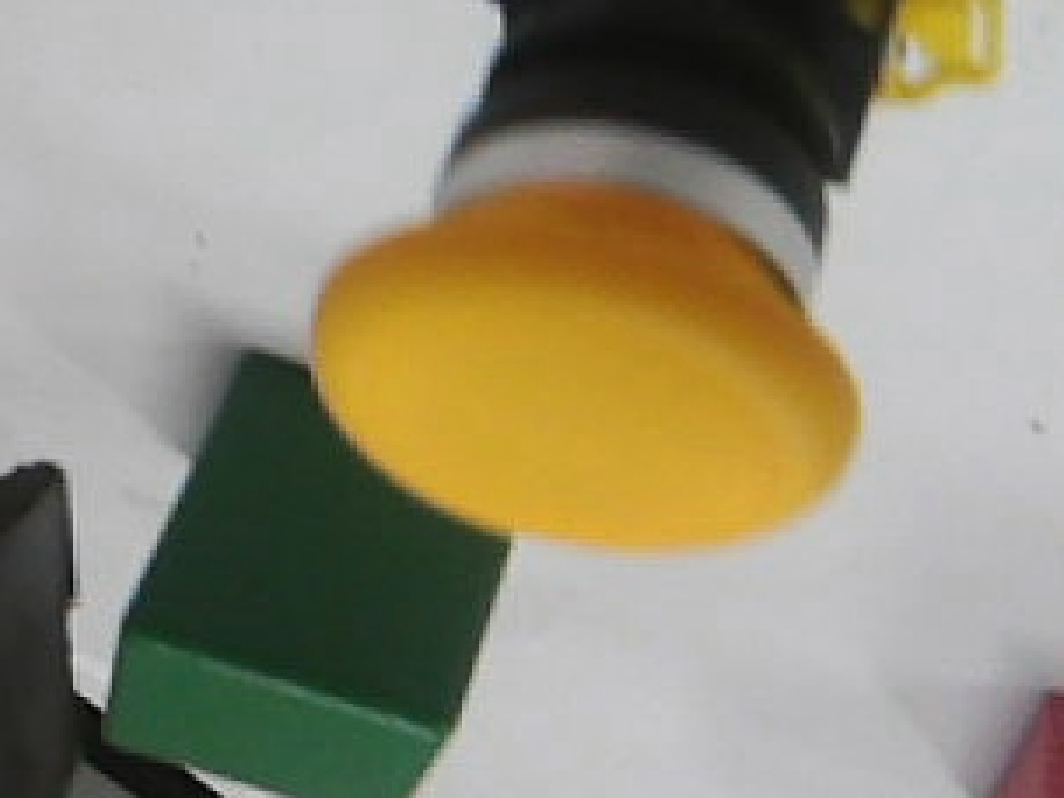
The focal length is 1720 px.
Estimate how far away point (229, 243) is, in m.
0.240
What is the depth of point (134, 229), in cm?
24.3
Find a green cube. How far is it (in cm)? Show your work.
Location: (306, 624)
Edge pixels: (166, 536), (472, 675)
Size in pixels = sqrt((472 - 166)^2 + (675 - 536)^2) = 336 px
Physical size ≈ 4.7 cm
Distance from the camera = focal length * physical size / size in pixels = 1720 * 4.7 / 336 = 24.1 cm
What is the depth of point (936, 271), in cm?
21.1
